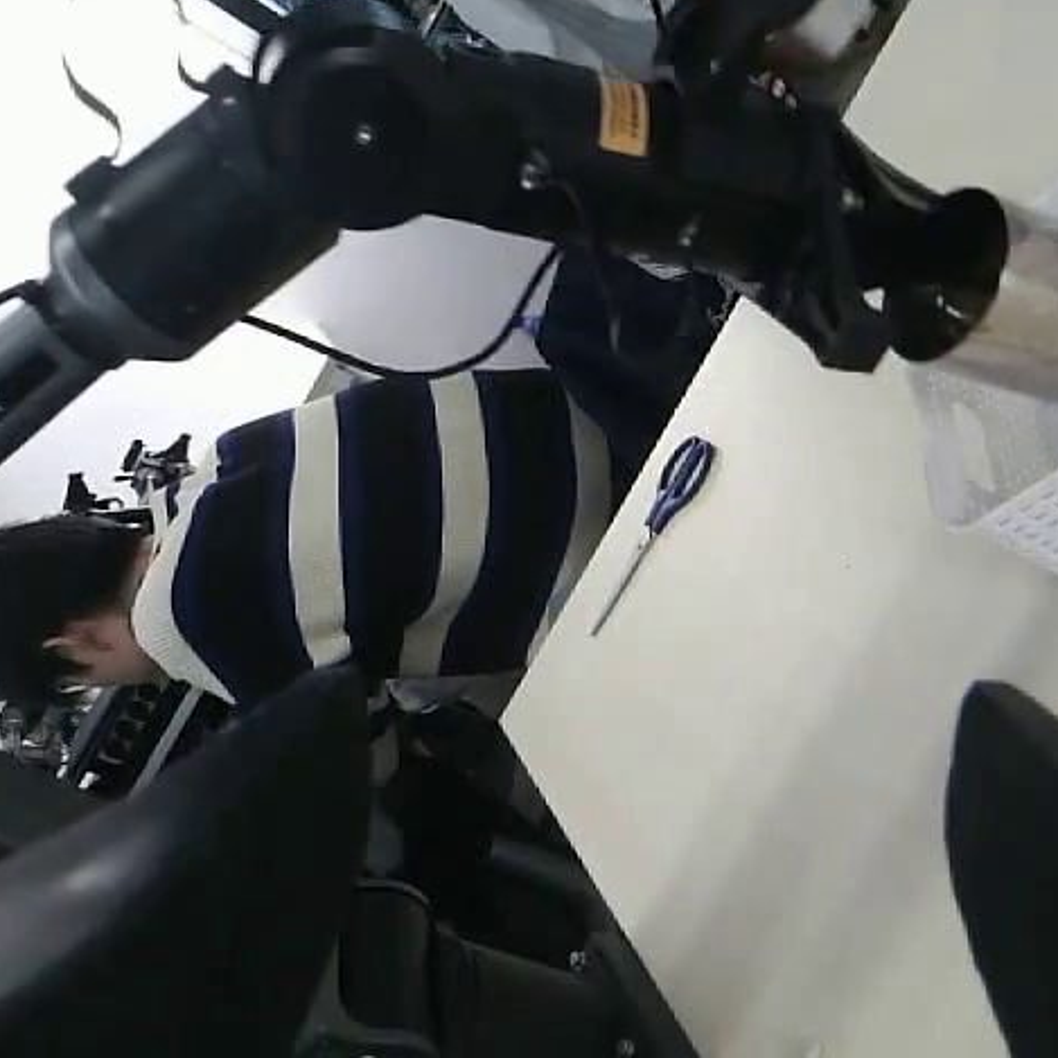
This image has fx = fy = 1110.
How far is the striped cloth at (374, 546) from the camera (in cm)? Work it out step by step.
Physical size: about 35.1 cm
Endpoints: (356, 388), (390, 674)
Size in the image = sqrt((390 - 356)^2 + (674 - 388)^2) = 288 px
Depth = focal length * physical size / size in the image = 1110 * 35.1 / 288 = 135.3 cm
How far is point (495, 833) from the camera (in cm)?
153.0
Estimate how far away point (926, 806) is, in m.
0.501
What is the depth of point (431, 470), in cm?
122.9
